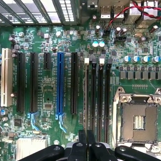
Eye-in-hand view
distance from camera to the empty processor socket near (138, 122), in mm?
203 millimeters
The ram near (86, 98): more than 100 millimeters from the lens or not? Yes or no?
yes
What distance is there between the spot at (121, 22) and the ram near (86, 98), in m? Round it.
0.12 meters
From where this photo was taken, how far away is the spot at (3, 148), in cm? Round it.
21 centimeters
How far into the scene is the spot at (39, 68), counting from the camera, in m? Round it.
0.21 meters
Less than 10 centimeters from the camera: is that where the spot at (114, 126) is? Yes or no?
no
